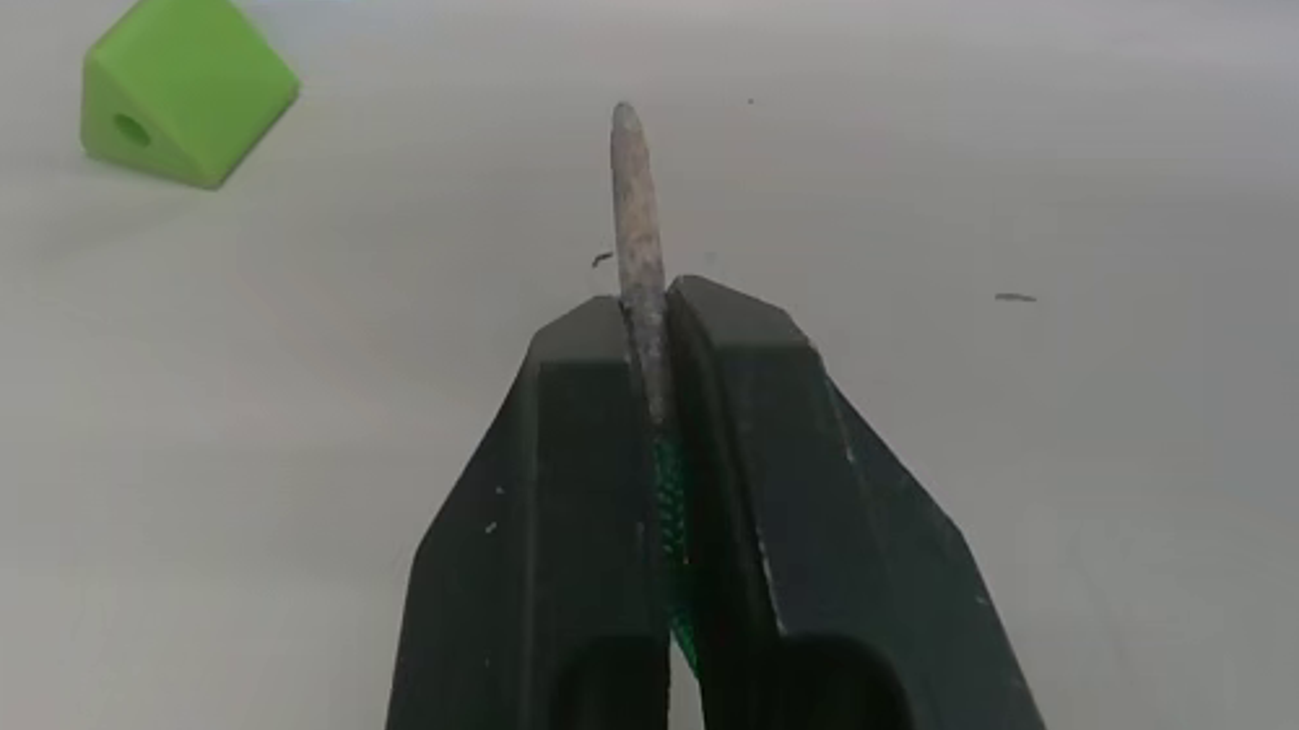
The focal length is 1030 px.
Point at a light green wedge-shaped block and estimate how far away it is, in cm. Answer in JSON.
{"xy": [185, 87], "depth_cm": 18.4}
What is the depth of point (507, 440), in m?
0.073
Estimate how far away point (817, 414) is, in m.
0.072
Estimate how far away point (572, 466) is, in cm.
6.8
